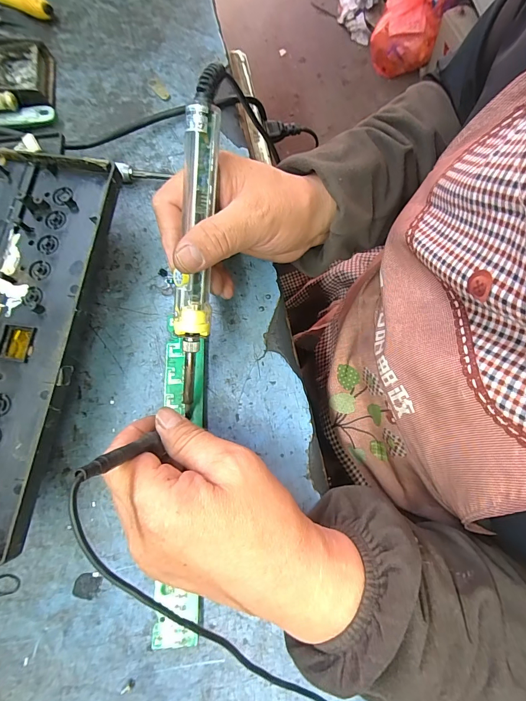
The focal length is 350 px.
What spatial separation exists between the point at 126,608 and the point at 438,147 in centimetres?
45.2

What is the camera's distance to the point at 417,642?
18.1 centimetres

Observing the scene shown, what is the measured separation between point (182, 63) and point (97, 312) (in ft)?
0.909

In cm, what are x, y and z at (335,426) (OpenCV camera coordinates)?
(7.5, 7.7, 35.5)

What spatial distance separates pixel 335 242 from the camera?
27.5 centimetres

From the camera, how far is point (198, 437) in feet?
0.721

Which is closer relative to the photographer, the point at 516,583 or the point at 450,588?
the point at 450,588

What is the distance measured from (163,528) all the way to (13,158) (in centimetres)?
29.9

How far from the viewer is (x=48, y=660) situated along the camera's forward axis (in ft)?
0.885

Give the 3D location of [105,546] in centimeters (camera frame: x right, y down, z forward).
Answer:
(-11.8, 14.8, 28.1)

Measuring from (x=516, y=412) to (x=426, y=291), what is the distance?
0.104m

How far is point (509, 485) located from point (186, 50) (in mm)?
484

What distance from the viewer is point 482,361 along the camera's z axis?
200mm

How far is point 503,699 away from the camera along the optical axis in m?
0.200

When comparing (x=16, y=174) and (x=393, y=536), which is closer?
(x=393, y=536)

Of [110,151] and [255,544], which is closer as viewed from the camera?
[255,544]

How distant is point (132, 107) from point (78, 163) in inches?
5.17

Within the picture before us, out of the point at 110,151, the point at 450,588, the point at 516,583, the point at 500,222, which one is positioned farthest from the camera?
the point at 110,151

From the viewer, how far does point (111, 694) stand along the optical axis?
26.1 centimetres

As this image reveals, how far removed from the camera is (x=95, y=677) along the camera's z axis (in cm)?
26.4

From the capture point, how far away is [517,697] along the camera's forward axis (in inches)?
7.79

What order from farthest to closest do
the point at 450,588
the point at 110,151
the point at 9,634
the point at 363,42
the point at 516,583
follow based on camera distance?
the point at 363,42 > the point at 110,151 > the point at 9,634 > the point at 516,583 > the point at 450,588

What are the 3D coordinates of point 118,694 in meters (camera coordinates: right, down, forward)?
(-0.100, 0.240, 0.260)
